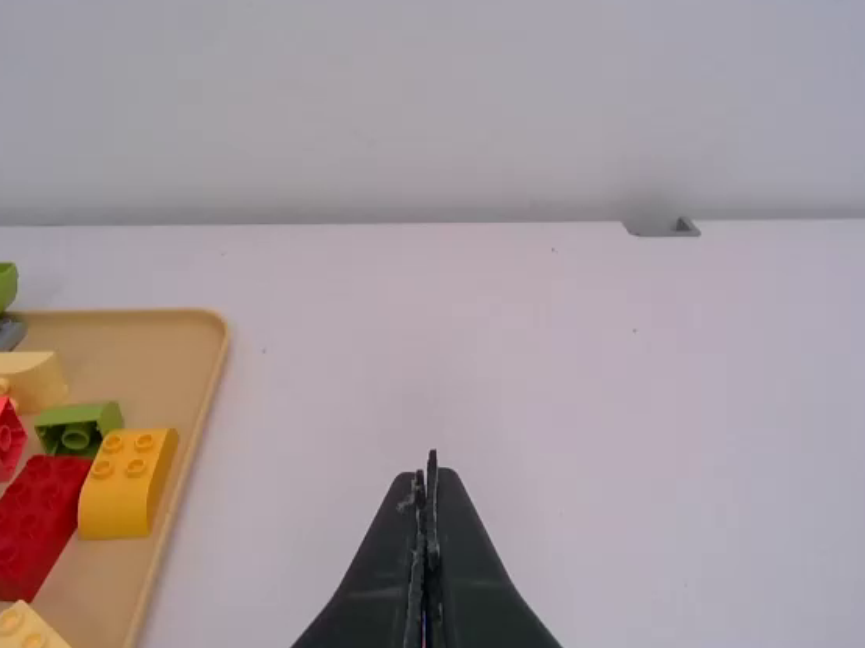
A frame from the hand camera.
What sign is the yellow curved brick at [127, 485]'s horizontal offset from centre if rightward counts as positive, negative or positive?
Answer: negative
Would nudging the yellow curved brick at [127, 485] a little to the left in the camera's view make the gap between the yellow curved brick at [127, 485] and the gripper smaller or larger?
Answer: larger
